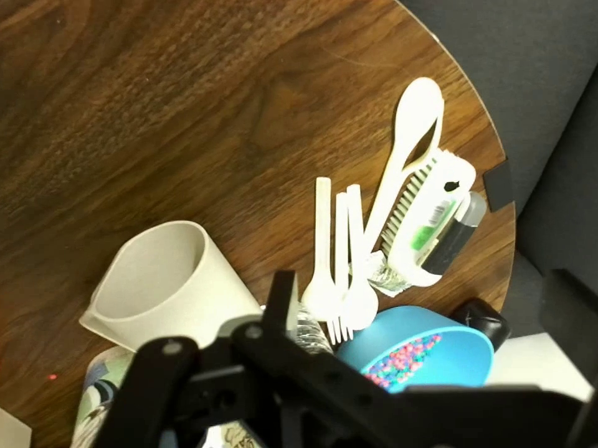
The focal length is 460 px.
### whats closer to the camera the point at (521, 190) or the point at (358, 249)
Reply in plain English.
the point at (358, 249)

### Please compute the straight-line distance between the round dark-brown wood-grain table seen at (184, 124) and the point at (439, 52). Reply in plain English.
0.179 m

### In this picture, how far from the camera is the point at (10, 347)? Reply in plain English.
Approximately 0.345 m.

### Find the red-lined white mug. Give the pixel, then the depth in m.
I don't see the red-lined white mug anywhere in the frame.

